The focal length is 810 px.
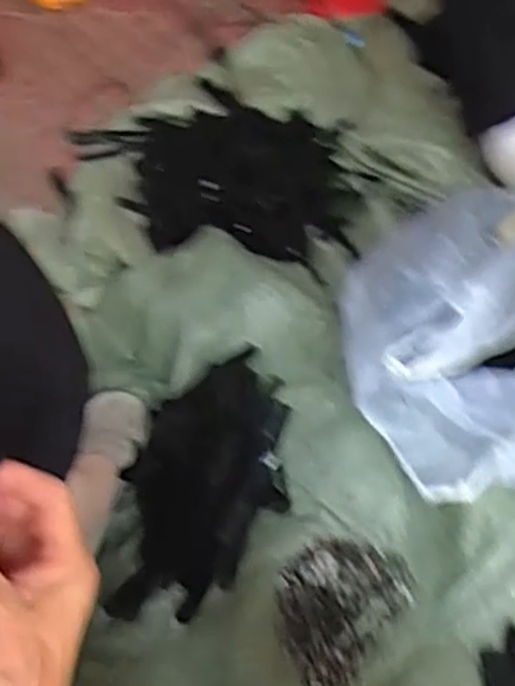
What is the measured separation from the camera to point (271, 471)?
2.690 ft

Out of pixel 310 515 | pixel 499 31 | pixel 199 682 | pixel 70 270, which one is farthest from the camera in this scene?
pixel 499 31

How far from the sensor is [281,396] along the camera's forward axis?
2.816ft

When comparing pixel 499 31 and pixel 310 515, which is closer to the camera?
pixel 310 515

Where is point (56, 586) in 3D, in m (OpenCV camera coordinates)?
(-0.089, 0.107, 0.356)

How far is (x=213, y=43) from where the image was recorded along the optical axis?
1173mm

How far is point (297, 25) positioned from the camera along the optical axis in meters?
1.165

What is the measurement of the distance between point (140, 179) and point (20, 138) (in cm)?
17.5

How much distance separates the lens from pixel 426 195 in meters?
1.031

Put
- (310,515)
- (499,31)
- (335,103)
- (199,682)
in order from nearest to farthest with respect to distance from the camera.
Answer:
(199,682)
(310,515)
(335,103)
(499,31)

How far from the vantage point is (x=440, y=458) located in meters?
0.767

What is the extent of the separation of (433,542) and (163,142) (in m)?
0.590

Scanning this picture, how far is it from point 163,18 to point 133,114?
0.763ft

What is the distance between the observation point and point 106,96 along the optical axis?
1123 mm

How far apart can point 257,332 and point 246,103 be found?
1.228 feet

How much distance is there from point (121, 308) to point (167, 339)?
60 mm

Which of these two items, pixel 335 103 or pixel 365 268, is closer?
pixel 365 268

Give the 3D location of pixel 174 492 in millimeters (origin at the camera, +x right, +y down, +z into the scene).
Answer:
(-81, 145, 788)

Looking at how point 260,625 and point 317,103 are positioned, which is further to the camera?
point 317,103

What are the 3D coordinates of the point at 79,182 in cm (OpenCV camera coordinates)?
(-21.7, -19.5, 99.6)

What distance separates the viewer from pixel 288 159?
1023 mm

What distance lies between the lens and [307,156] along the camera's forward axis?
1034mm

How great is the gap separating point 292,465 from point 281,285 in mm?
195
